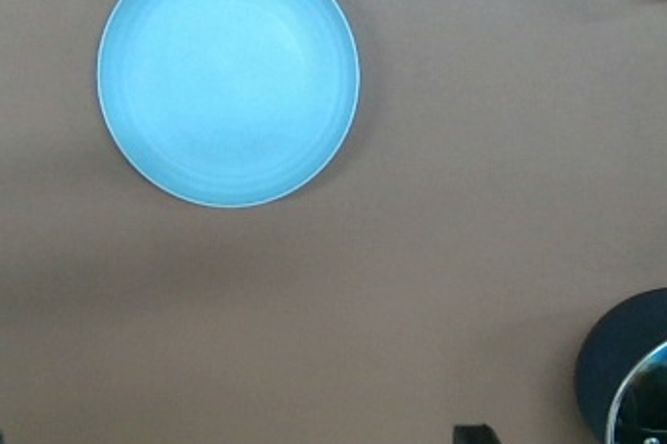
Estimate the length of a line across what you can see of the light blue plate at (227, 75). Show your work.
True size ~ 20.3 cm
Opposite edges: (96, 76), (360, 76)
Size in the image = 360 - 96 = 264 px
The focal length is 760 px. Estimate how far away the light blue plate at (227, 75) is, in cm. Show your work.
Distance from the camera = focal length * true size / size in the image = 760 * 20.3 / 264 = 58.4 cm
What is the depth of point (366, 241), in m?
0.611
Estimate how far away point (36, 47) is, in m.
0.593
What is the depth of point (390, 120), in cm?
59.4
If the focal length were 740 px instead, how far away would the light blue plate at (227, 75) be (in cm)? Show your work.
Distance from the camera = focal length * true size / size in the image = 740 * 20.3 / 264 = 56.9 cm
